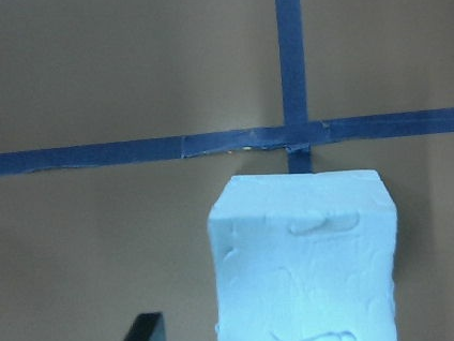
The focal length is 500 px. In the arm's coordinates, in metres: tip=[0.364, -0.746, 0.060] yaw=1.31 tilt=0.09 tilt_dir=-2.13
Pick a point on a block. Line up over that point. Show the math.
Block: at (303, 242)
Spot straight below the gripper: (312, 321)
Error right in the picture ≈ -0.003 m
Error up in the picture ≈ 0.027 m
Picture right, in the arm's axes = (cos(yaw), sin(yaw)) = (cos(1.31), sin(1.31)) = (0.258, 0.966)
Picture up, in the arm's axes = (-sin(yaw), cos(yaw)) = (-0.966, 0.258)
Move = error right × picture right + error up × picture up = -0.003 × (0.258, 0.966) + 0.027 × (-0.966, 0.258) = (-0.027, 0.004) m
New position = tip + move = (0.364, -0.746) + (-0.027, 0.004) = (0.337, -0.742) m
Distance to move = √((-0.027)² + 0.004²) = 0.027 m
Lined up already (within 0.02 m)? 0.027 ≥ 0.02, so no
